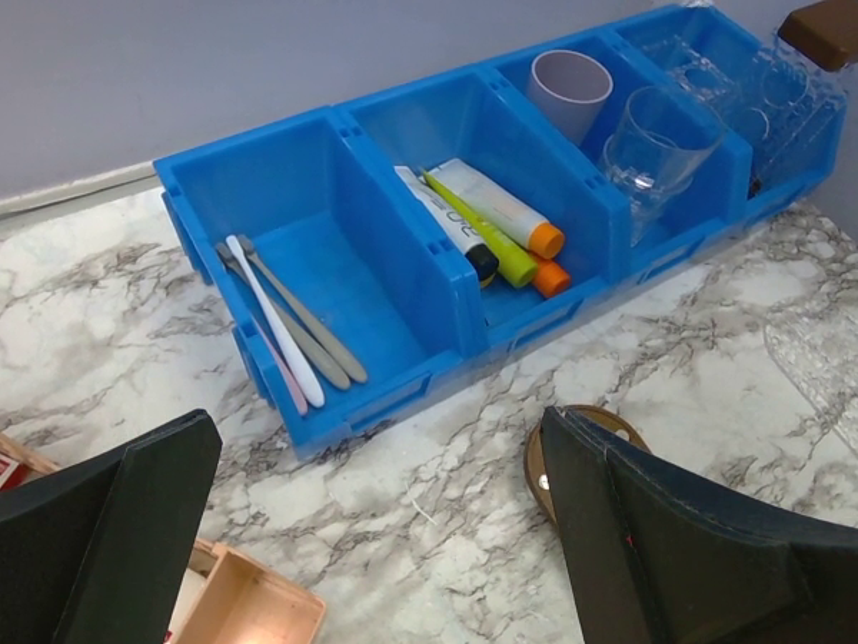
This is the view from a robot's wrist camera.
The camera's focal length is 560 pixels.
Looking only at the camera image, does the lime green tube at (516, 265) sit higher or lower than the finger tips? higher
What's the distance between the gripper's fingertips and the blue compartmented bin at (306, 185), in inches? 16.0 inches
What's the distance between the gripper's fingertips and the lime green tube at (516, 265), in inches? 14.6 inches
